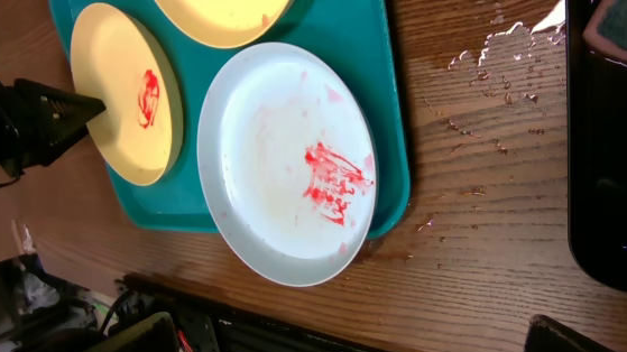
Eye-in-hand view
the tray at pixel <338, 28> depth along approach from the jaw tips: 20 centimeters.
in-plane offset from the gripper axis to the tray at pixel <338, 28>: 1 centimeter left / 8 centimeters up.
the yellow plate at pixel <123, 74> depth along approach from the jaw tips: 35 centimeters.
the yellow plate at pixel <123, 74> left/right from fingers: 25 centimeters left.
